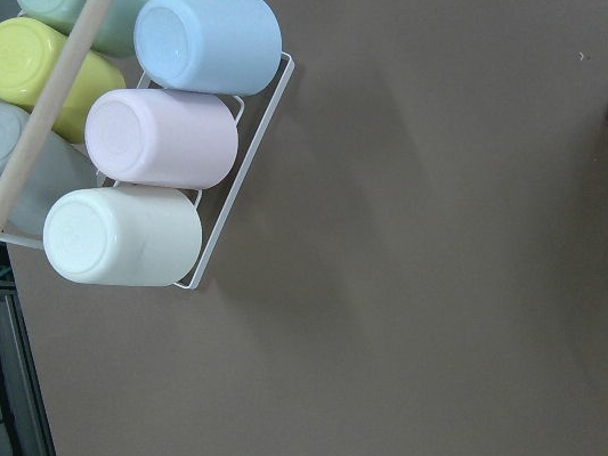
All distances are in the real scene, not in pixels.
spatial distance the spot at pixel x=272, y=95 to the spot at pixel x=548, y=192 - 10.0 inches
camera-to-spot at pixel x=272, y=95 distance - 19.2 inches
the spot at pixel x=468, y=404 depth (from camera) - 16.2 inches
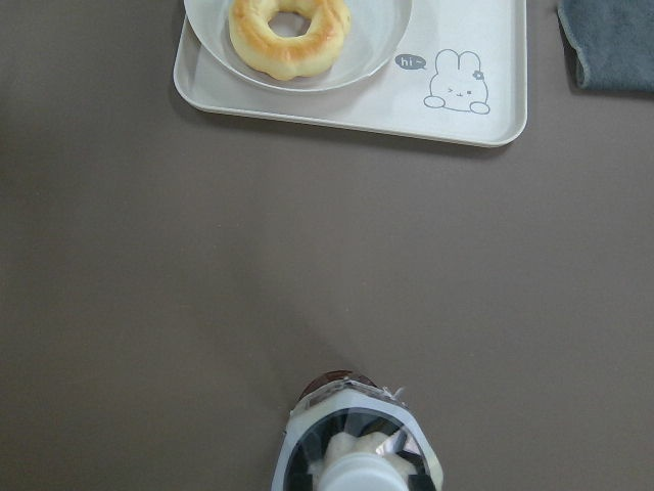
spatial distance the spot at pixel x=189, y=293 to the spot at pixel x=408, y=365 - 7.0 inches
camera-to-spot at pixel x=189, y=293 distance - 14.4 inches
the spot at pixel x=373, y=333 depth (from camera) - 14.5 inches
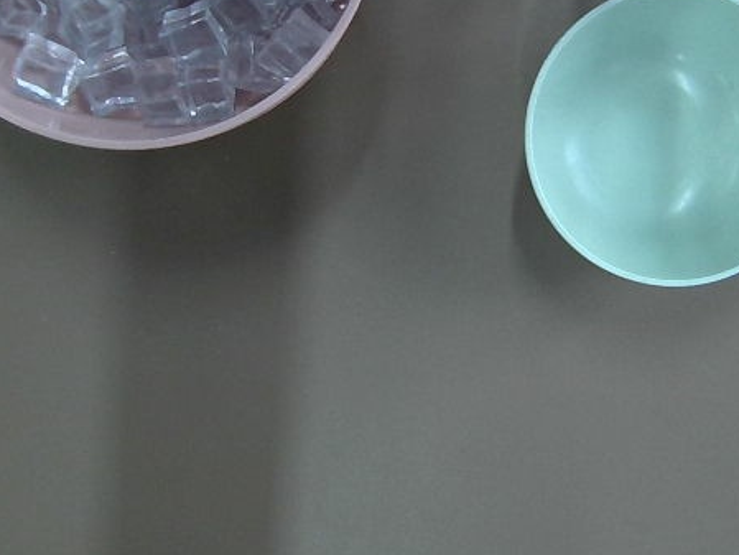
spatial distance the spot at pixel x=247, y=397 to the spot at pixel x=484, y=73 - 8.2 inches
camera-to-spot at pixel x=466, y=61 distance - 15.2 inches
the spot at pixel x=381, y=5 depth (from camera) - 15.3 inches
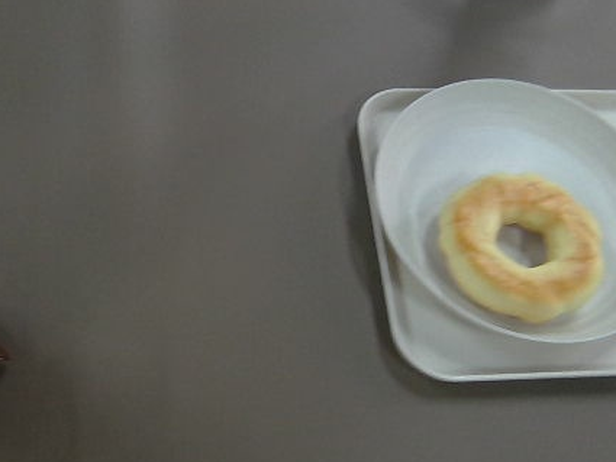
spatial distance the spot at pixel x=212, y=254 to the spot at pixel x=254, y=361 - 3.1 inches
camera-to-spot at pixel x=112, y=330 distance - 16.0 inches
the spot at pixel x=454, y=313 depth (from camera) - 17.5 inches
